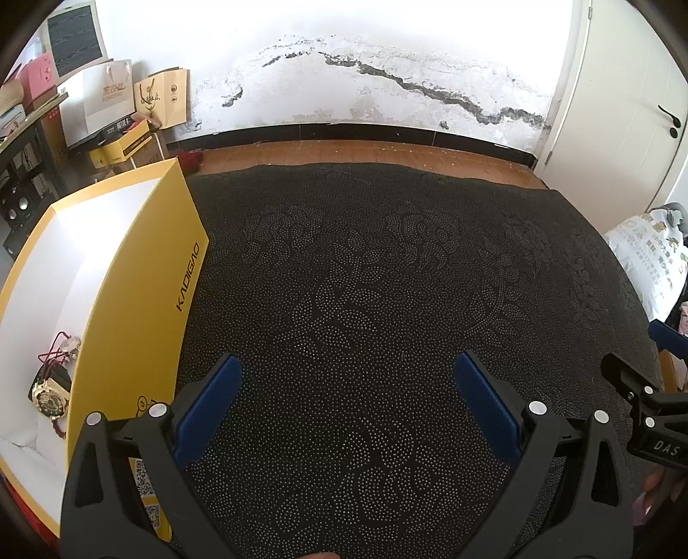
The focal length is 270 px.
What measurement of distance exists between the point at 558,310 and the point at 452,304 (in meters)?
0.148

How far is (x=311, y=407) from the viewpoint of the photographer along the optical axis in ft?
0.582

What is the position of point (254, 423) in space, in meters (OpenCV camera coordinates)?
(-0.067, 0.107, 0.167)

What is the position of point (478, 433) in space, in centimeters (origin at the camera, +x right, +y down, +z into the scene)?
(10.5, 12.2, 16.3)

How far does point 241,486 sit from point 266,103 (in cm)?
157.3

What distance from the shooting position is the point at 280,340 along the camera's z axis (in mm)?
209

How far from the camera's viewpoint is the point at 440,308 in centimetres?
23.2

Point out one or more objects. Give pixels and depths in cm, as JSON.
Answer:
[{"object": "yellow box", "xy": [142, 275], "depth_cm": 14.4}]

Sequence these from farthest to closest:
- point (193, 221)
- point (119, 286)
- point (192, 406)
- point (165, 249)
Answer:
1. point (193, 221)
2. point (165, 249)
3. point (119, 286)
4. point (192, 406)

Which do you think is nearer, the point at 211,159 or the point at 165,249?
the point at 165,249

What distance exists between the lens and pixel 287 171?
0.362m

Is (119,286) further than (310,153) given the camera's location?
No

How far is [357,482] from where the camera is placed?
144mm

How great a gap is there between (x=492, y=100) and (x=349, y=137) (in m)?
0.935

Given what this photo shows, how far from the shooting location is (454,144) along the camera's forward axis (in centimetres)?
140.2

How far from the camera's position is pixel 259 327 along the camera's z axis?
215mm

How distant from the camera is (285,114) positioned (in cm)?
124.9

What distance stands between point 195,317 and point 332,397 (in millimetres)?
143
